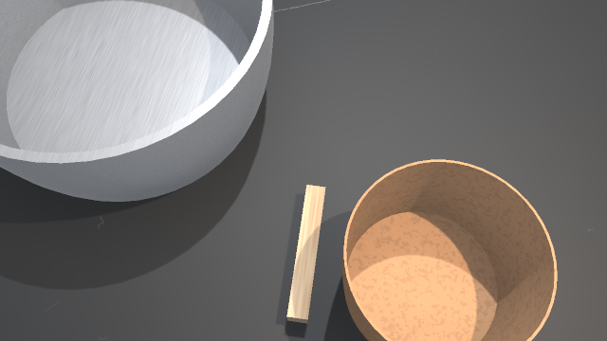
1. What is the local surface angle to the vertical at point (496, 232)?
Roughly 5 degrees
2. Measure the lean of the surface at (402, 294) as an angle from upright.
Roughly 90 degrees
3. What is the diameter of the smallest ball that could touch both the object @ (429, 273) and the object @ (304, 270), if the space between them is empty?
Roughly 1.5 centimeters
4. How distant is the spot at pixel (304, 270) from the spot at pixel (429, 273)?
Roughly 6.6 centimeters
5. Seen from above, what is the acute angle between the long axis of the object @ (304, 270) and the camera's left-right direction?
Roughly 82 degrees
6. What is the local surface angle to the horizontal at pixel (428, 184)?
Roughly 86 degrees
